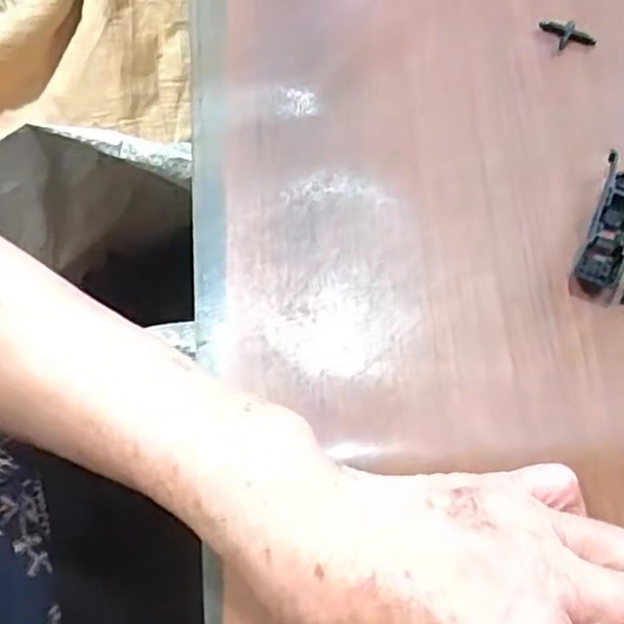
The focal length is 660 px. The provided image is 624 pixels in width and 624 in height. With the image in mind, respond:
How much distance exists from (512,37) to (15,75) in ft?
1.760

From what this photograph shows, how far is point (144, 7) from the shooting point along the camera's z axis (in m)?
0.629

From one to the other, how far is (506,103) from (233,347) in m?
0.182

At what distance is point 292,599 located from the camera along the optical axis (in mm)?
193

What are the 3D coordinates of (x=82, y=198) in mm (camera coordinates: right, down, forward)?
(-177, -87, 506)

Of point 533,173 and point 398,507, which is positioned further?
point 533,173

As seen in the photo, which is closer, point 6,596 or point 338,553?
point 338,553

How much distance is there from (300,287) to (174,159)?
0.539 ft

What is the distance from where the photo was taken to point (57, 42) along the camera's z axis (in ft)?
2.095

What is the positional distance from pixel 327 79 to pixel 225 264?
0.109 metres

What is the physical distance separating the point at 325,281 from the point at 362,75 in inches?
4.46

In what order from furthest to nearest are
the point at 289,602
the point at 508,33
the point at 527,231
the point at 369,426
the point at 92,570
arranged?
the point at 92,570 → the point at 508,33 → the point at 527,231 → the point at 369,426 → the point at 289,602

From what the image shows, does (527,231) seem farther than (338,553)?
Yes

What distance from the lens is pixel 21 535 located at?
34.3 centimetres

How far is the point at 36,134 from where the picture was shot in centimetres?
41.0

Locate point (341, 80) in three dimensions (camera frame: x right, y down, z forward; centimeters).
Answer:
(1.5, -11.6, 32.9)

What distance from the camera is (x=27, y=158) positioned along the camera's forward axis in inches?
16.56

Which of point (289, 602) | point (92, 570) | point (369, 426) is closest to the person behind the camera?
point (289, 602)

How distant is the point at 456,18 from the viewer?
1.120ft

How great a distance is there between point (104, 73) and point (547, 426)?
0.528m

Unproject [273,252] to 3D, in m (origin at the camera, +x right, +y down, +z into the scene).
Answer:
(-0.018, -0.028, 0.304)

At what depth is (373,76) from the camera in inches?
13.10

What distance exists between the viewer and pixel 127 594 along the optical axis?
0.395m
